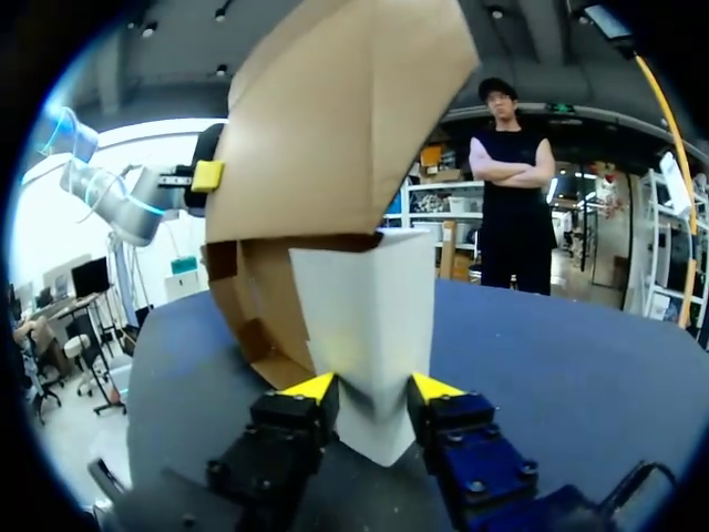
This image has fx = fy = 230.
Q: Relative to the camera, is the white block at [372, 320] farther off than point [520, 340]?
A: No.
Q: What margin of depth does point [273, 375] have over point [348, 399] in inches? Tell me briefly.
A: 3.7 in behind.
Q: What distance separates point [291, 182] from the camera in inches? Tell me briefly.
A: Approximately 3.7 in.
